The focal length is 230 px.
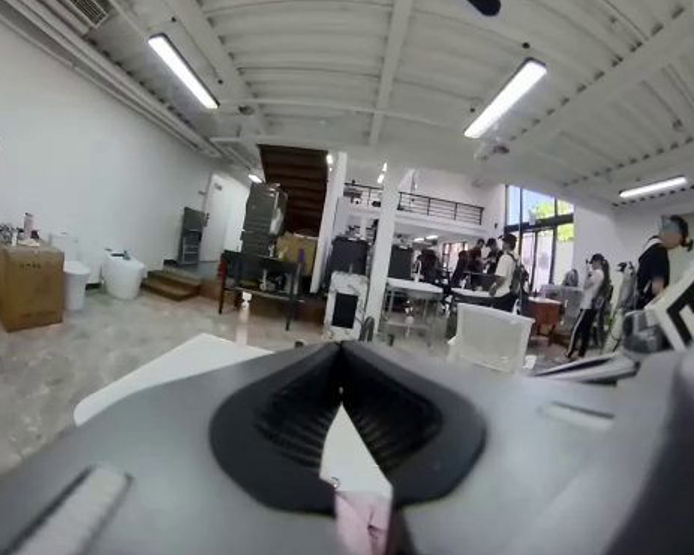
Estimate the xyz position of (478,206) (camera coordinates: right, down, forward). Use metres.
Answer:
(3.213, -1.612, 4.826)

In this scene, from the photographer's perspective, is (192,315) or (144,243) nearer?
(192,315)

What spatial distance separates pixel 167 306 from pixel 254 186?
2.158 metres

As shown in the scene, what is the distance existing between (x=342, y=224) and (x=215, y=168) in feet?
9.892

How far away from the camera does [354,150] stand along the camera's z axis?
2947mm

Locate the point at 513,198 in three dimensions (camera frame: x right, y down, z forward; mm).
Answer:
(5300, -2265, 5915)

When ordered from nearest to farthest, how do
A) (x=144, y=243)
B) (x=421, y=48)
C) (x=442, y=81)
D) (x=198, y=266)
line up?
(x=421, y=48), (x=442, y=81), (x=144, y=243), (x=198, y=266)

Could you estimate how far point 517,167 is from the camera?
290.0 cm

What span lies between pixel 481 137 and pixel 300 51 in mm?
2358

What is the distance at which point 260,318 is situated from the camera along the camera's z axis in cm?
290.7

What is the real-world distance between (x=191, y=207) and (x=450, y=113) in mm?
4573

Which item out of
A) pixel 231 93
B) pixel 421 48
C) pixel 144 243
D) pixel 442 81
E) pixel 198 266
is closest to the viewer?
pixel 421 48

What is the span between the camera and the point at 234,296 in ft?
10.105

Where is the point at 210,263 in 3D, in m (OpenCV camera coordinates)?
(-2.987, -0.227, 4.469)

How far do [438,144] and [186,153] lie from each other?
427.2 cm

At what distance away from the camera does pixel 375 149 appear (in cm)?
291.2

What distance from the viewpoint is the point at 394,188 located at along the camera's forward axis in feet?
9.936

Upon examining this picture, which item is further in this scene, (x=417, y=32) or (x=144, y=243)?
(x=144, y=243)

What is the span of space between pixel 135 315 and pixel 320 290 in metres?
2.483

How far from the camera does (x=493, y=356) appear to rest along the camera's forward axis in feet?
4.135

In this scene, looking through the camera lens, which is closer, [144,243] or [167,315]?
[167,315]

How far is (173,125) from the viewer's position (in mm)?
2186

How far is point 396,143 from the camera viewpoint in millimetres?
2893
